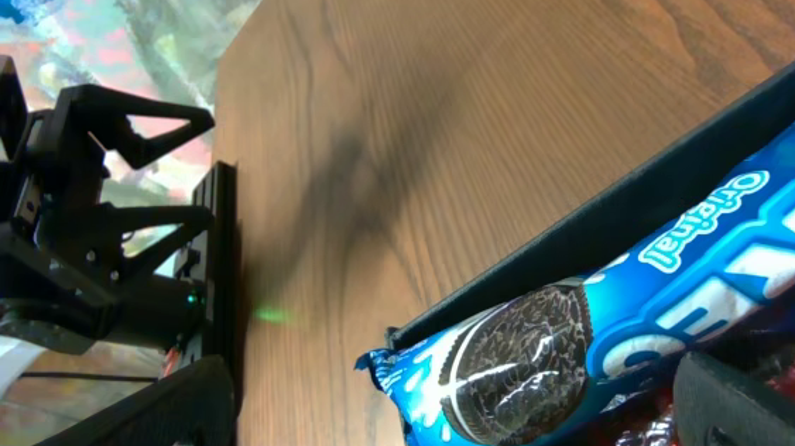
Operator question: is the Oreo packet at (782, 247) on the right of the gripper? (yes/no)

yes

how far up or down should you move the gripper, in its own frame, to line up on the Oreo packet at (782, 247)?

up 3.0 cm

